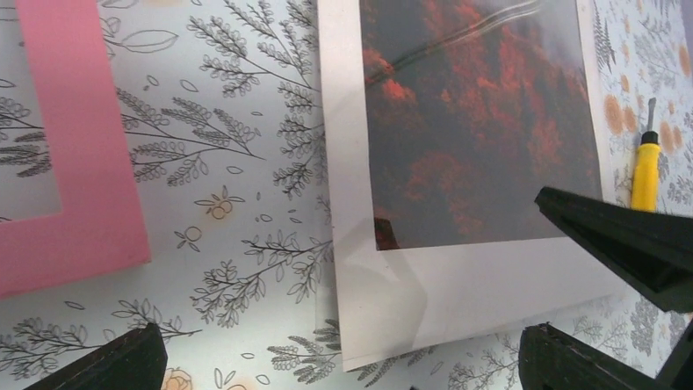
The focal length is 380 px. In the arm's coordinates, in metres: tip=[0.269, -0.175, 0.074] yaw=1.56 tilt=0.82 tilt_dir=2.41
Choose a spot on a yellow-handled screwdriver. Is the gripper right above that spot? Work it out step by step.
Yellow-handled screwdriver: at (647, 153)
Spot straight below the gripper: (242, 317)
Gap right in the image ≈ 0.416 m
Gap up in the image ≈ 0.128 m
Image right, in the arm's axes = (cos(yaw), sin(yaw)) = (cos(1.56), sin(1.56)) = (0.011, 1.000)
Image up, in the arm's axes = (-sin(yaw), cos(yaw)) = (-1.000, 0.011)
Move = gap right × image right + gap up × image up = 0.416 × (0.011, 1.000) + 0.128 × (-1.000, 0.011) = (-0.123, 0.417) m
Goal = tip + move = (0.269, -0.175) + (-0.123, 0.417) = (0.146, 0.242) m
Distance to move = √((-0.123)² + 0.417²) = 0.435 m
Lined up (within 0.02 m)? 0.435 ≥ 0.02, so no
